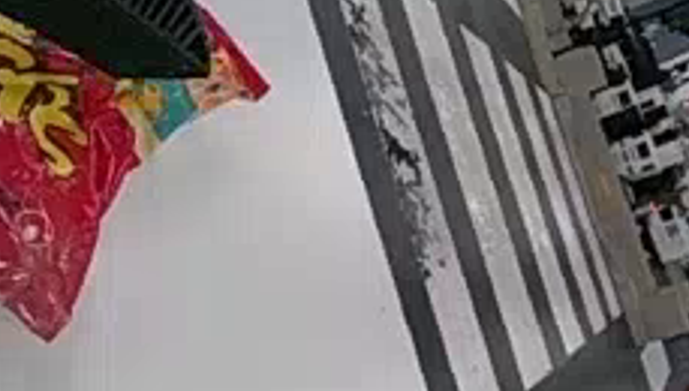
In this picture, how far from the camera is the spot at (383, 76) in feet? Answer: It's 9.3 feet away.
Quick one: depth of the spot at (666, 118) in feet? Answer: It's roughly 29.7 feet from the lens.
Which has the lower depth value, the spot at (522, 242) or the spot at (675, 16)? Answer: The spot at (522, 242), it seems.
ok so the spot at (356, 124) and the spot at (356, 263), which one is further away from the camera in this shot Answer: The farther one is the spot at (356, 124).
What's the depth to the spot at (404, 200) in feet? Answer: About 8.4 feet from the camera.
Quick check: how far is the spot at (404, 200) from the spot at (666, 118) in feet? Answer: I get 26.1 feet.
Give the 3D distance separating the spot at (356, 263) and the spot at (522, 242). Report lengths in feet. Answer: It's about 10.8 feet.
